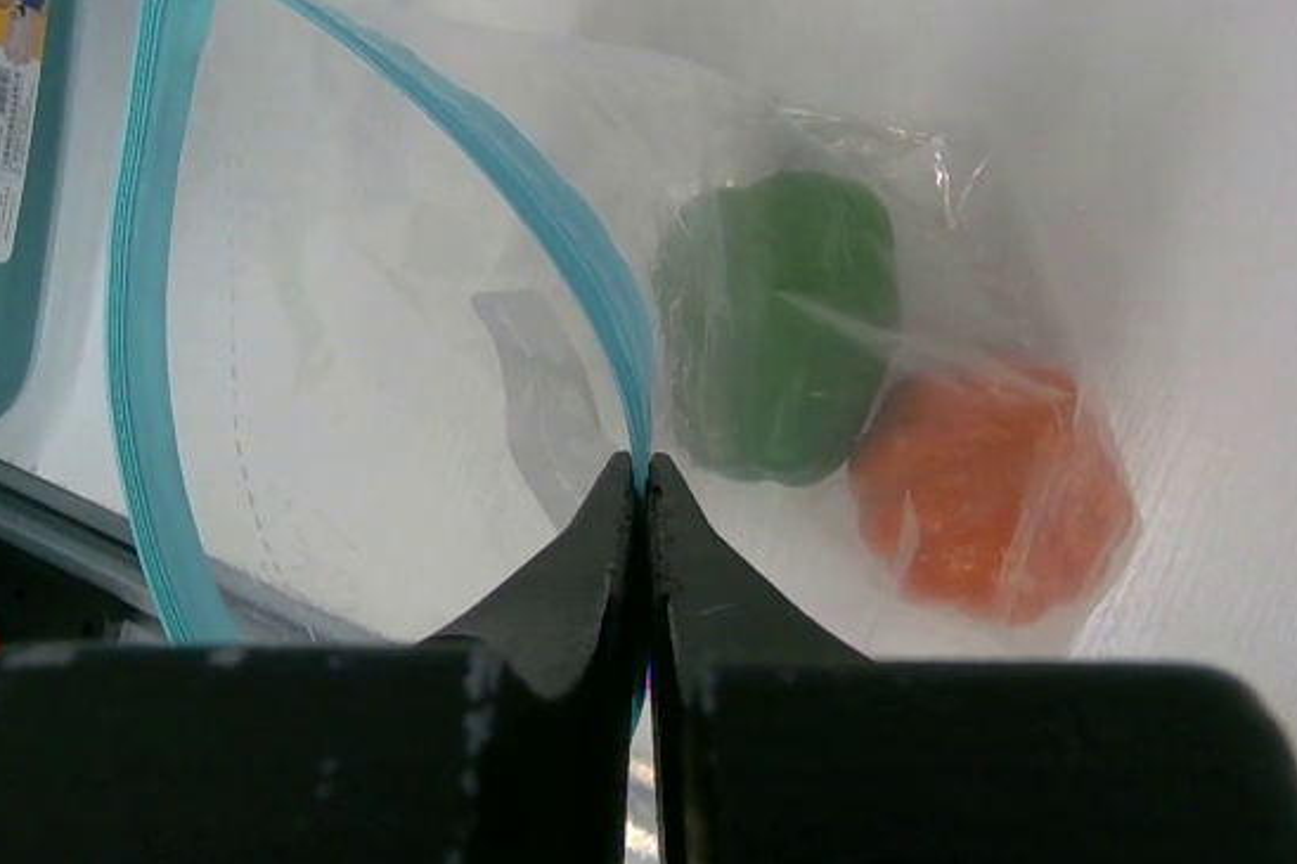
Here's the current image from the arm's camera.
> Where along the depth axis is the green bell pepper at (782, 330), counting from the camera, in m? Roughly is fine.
0.32 m
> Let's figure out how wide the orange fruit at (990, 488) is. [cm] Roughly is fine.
9 cm
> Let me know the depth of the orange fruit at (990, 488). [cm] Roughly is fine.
30 cm
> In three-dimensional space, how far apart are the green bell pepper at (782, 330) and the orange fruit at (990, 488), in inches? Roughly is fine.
3 in
